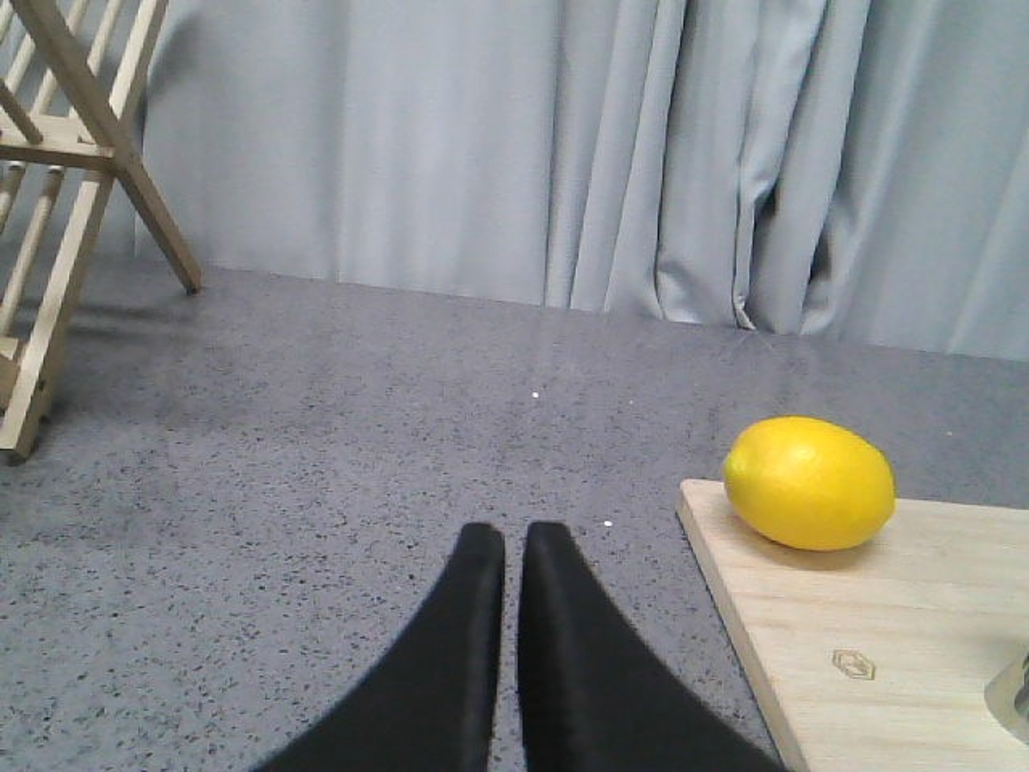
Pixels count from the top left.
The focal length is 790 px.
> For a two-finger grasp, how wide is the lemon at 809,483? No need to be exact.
About 8 cm
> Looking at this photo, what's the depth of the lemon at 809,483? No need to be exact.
About 36 cm
